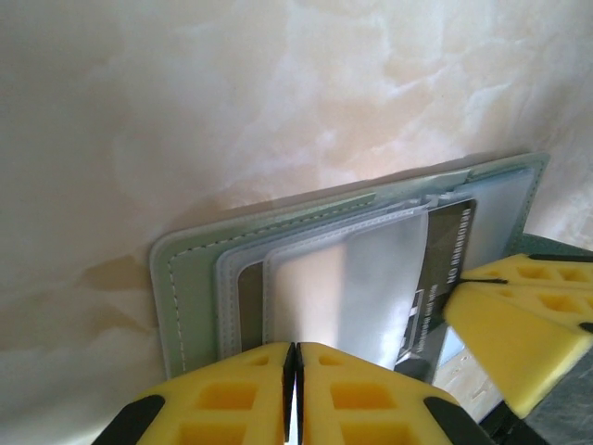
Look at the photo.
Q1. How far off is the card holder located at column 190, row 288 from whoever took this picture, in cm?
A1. 8 centimetres

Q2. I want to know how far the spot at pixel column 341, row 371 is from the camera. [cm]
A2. 7 centimetres

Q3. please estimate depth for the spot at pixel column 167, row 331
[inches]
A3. 3 inches

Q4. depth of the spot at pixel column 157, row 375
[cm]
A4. 8 centimetres

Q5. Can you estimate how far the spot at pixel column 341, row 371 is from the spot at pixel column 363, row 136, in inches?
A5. 2 inches

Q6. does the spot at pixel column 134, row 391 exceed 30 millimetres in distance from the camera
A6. yes

